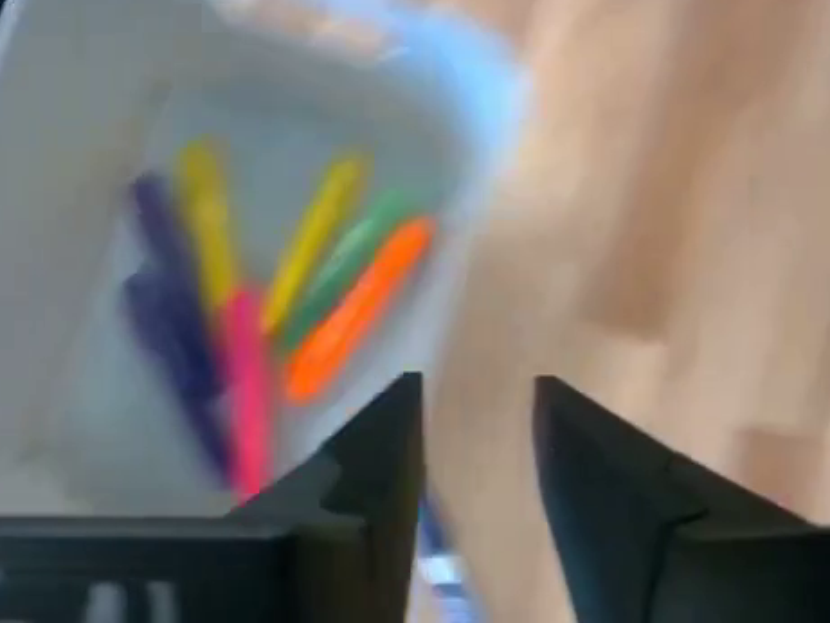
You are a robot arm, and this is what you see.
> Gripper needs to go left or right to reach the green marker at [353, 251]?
left
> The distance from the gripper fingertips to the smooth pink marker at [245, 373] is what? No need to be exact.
approximately 14 cm
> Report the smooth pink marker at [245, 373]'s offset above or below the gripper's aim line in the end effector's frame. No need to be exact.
down by 4 cm
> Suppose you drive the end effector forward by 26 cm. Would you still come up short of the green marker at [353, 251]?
no
